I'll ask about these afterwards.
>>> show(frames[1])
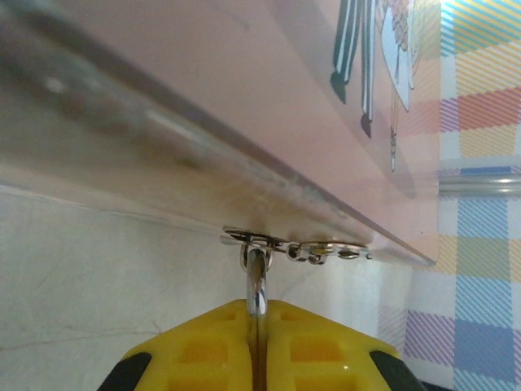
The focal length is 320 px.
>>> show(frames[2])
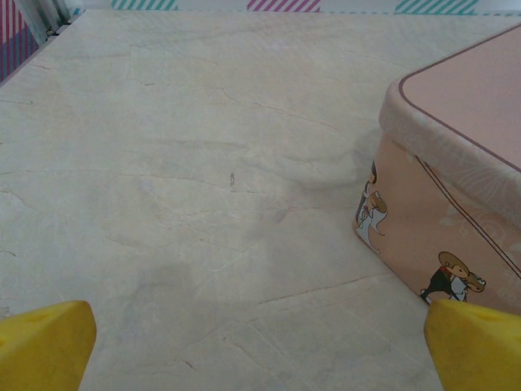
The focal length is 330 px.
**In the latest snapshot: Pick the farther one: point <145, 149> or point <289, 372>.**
point <145, 149>

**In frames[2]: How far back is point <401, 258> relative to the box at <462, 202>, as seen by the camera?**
Point <401, 258> is 4.1 cm farther back.

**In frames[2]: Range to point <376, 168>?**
Point <376, 168> sits about 14.4 cm away.

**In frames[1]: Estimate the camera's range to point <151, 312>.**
Depth: 12.0 cm.

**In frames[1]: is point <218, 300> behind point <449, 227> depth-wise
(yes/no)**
no

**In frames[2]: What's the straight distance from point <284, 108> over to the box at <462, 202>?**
My estimate is 16.5 cm.

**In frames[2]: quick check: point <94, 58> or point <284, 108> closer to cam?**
Point <284, 108>, by the look of it.

